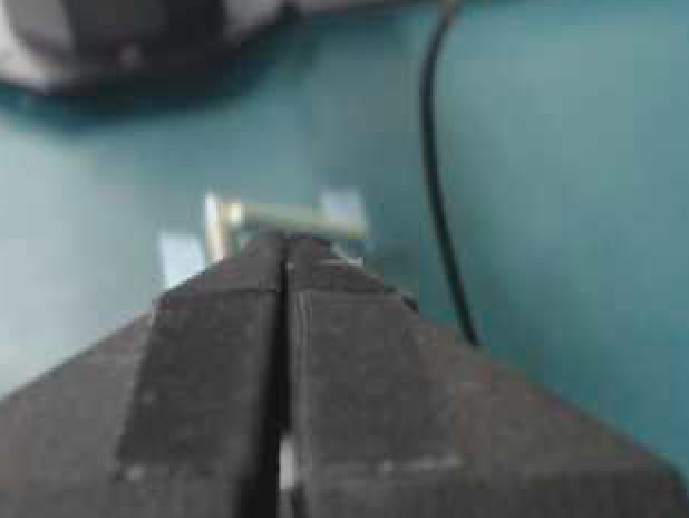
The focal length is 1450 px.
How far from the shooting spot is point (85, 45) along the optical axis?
0.77m

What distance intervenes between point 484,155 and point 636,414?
7.82 inches

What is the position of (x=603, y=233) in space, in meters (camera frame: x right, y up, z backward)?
(0.116, 0.012, -0.633)

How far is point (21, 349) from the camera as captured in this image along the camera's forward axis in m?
0.60

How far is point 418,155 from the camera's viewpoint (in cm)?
70.8

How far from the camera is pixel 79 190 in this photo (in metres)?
0.70

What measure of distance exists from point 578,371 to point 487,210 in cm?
12.2

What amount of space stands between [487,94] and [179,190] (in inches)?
6.81

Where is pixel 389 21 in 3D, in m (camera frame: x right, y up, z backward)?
(0.026, 0.140, -0.822)

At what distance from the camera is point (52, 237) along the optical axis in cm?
66.8

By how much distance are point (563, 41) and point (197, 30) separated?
0.677 ft

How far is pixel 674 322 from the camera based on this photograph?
1.894ft

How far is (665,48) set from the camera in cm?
76.7

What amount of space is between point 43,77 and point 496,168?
260 mm

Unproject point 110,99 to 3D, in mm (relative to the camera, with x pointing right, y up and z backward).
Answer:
(-130, 89, -771)

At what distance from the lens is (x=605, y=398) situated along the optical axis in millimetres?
542

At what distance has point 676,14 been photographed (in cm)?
79.6
